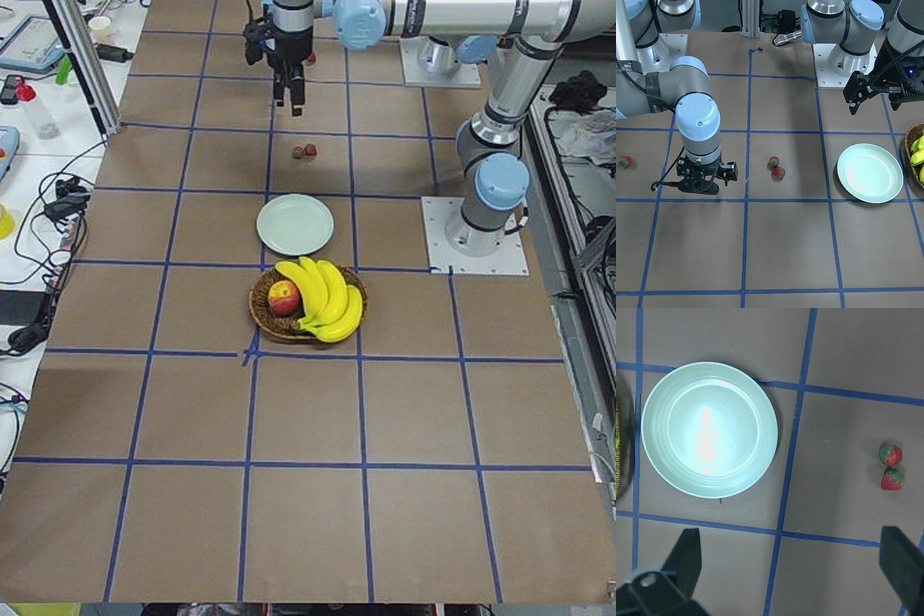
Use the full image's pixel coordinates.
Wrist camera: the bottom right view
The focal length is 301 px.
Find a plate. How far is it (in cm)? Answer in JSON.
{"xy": [710, 430], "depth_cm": 44.7}
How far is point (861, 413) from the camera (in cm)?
44.4
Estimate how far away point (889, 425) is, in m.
0.448
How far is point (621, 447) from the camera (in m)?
0.463
